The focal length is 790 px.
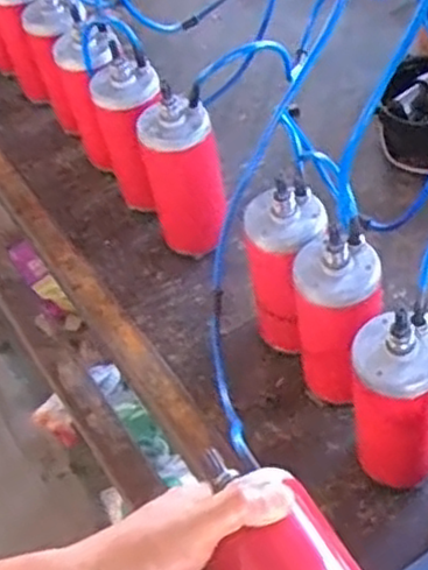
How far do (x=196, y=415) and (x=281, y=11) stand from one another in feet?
2.511

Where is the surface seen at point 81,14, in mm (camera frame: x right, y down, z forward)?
(-148, -308, 917)

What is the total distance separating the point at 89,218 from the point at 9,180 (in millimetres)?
115

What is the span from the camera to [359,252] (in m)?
0.654

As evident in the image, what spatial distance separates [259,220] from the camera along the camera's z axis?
0.696m

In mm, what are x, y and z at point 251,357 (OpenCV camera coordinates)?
(39, 72, 800)

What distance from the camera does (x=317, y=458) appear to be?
2.400 ft

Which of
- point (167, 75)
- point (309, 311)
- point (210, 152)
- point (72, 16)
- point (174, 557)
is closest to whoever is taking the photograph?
point (174, 557)

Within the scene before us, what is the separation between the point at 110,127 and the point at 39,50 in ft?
0.660

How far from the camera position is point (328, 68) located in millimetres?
1134

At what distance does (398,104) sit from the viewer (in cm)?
93.8

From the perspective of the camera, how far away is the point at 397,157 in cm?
96.0

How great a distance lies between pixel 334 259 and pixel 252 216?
103 mm

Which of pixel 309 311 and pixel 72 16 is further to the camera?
pixel 72 16

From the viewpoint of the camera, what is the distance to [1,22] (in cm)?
105.5

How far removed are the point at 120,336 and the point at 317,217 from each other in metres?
0.271

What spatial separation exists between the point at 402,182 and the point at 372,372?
16.72 inches

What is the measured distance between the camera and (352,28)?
1.110 metres

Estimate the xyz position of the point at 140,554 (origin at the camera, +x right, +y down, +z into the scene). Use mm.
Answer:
(-40, 152, 462)

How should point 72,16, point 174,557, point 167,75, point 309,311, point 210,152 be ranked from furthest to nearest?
point 167,75, point 72,16, point 210,152, point 309,311, point 174,557

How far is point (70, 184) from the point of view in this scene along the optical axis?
102.7cm

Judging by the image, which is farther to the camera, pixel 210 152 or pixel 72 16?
pixel 72 16

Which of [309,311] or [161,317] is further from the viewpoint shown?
[161,317]
